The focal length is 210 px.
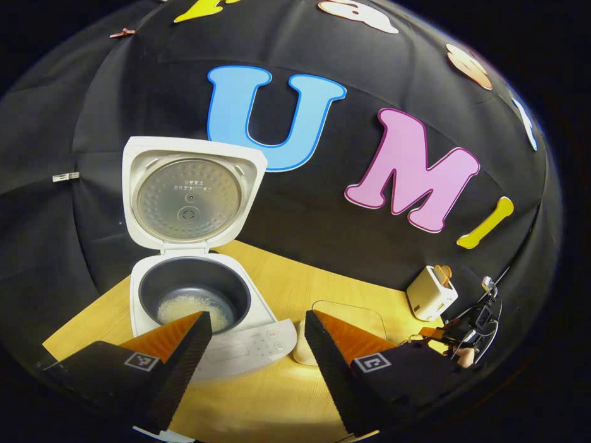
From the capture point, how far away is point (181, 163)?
258mm

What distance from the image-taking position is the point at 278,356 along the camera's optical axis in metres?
0.205

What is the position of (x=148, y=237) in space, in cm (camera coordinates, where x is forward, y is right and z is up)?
(29.7, -26.7, -3.3)

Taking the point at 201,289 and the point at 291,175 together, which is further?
the point at 291,175

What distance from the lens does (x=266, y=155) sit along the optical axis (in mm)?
474

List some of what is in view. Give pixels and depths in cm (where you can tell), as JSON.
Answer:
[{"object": "toaster", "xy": [431, 293]}, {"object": "white rice cooker", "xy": [213, 348]}, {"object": "container", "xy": [352, 312], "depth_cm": 50.0}]

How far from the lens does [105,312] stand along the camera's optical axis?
25.3 centimetres

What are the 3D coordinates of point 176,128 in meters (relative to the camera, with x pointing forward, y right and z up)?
(0.441, -0.320, 0.305)

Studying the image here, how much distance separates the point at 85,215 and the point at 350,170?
35.08 inches

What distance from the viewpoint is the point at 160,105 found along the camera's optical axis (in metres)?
0.394

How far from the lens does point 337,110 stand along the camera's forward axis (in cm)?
39.3

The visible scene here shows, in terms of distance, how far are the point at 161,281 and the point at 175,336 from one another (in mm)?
308

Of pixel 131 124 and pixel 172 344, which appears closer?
pixel 172 344

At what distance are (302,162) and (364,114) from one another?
20.7 centimetres

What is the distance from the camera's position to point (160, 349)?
0.068 metres

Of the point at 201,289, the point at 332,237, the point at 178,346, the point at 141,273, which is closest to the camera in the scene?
the point at 178,346

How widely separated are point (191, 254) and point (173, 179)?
19.3 centimetres

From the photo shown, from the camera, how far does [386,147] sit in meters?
0.424
